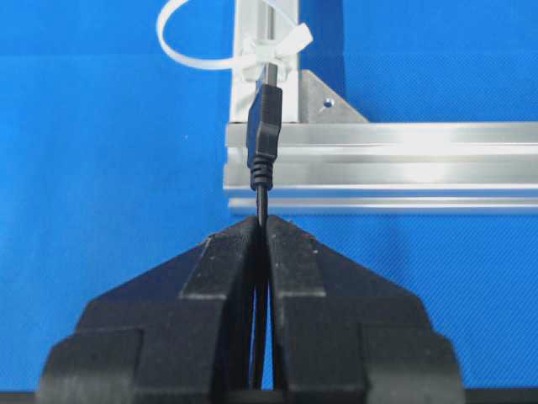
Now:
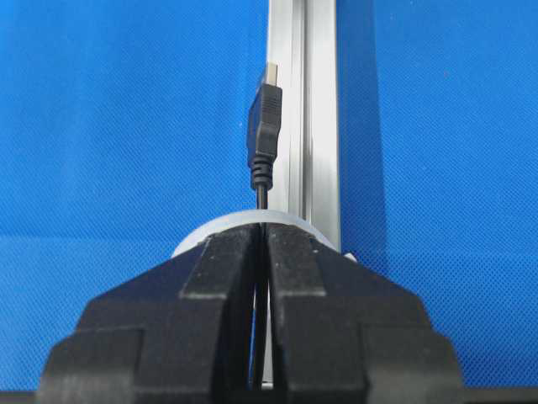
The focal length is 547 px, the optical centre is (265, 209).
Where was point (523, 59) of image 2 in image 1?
out of view
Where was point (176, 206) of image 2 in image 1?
[169, 32]
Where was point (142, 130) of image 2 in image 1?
out of view
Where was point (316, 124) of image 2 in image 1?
out of view
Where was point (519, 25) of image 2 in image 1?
out of view
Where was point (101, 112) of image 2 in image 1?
out of view
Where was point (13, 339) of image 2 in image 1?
[41, 129]
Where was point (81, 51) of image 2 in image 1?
out of view
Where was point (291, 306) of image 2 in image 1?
on the gripper
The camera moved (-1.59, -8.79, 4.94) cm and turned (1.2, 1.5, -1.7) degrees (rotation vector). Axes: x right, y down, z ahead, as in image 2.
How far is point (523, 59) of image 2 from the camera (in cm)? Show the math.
Match in image 1: out of view, so can't triangulate
Estimated depth ≈ 27.2 cm
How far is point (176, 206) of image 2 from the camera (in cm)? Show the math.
Match in image 1: (169, 32)
Lens distortion: small
Corrected for the turn = (169, 32) rotated by (-1.2, -1.5, 1.7) degrees = (160, 41)
Shift in y = 41 − 206 = -165 px
Pixels from centre = 41 − 209 = -168 px
Depth = (focal length × move down − pixels from centre × move ahead) / shift = (547 × (-8.79) − (-168) × 4.94) / (-165) = (-4808.13 − (-829.92)) / (-165) = -3978.21 / (-165) = 24.1 cm
